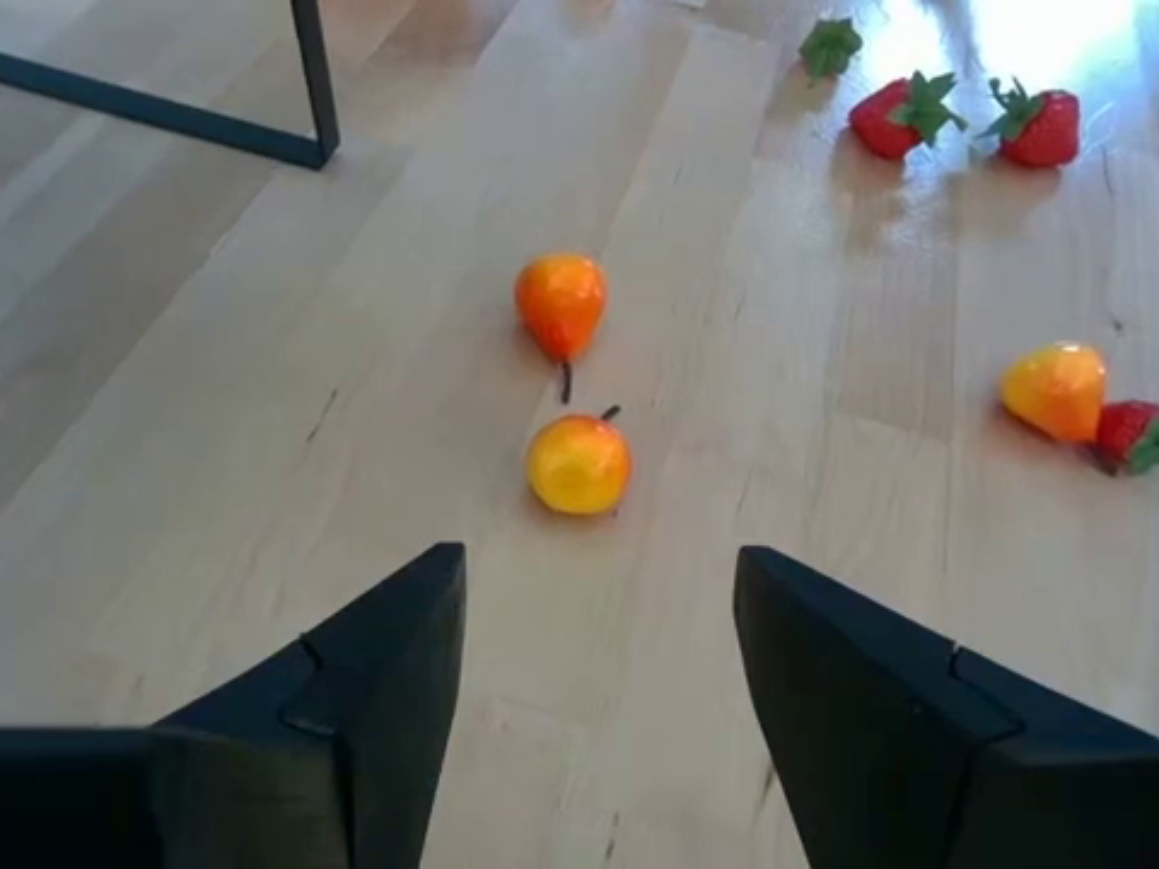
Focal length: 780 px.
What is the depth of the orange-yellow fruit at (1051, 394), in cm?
26.0
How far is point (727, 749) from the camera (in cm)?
21.2
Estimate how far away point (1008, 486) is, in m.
0.266
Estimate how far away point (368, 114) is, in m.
0.350
